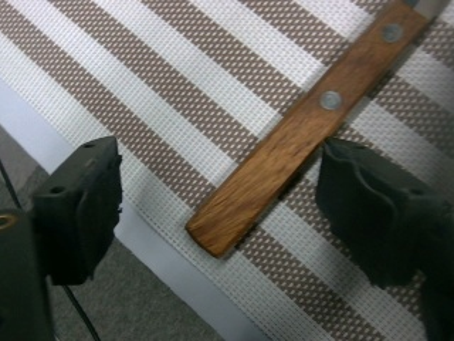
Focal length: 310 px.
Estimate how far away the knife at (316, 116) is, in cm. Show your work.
Physical size ~ 1.5 cm
Edge pixels: (300, 101), (333, 132)
Size in the image = sqrt((333 - 300)**2 + (132 - 101)**2) = 45 px
Depth = focal length * physical size / size in the image = 310 * 1.5 / 45 = 10.3 cm
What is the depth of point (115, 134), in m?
0.113
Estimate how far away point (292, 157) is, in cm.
10.1
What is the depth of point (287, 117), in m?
0.103
